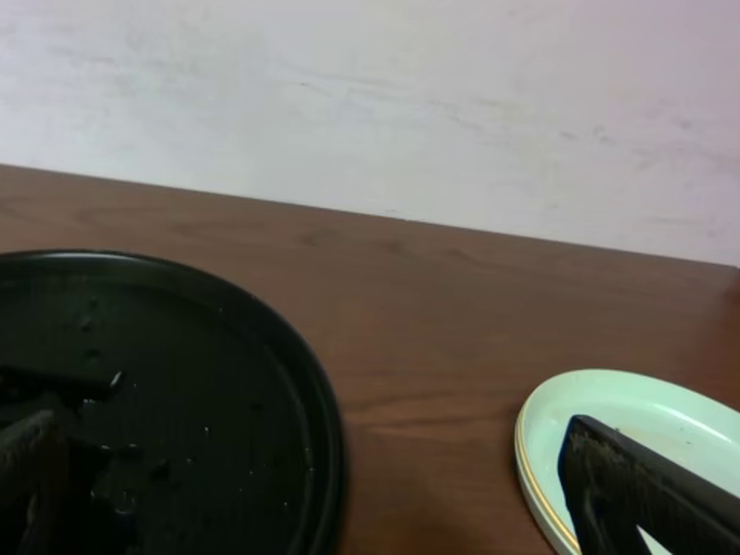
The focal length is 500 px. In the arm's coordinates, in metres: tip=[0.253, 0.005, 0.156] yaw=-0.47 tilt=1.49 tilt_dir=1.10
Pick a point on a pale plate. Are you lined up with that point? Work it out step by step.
Pale plate: pixel (669, 418)
Spot straight below the gripper: below the picture
Gap right in the picture ≈ 0.263 m
Gap up in the picture ≈ 0.189 m
Picture right, in the arm's axes = (cos(yaw), sin(yaw)) = (cos(-0.47), sin(-0.47)) = (0.892, -0.453)
Picture up, in the arm's axes = (-sin(yaw), cos(yaw)) = (0.453, 0.892)
Move = gap right × picture right + gap up × picture up = 0.263 × (0.892, -0.453) + 0.189 × (0.453, 0.892) = (0.320, 0.049) m
Goal = tip + move = (0.253, 0.005) + (0.320, 0.049) = (0.573, 0.054) m
Length of the move = √(0.320² + 0.049²) = 0.324 m
Lined up (within 0.02 m)? 0.324 ≥ 0.02, so no
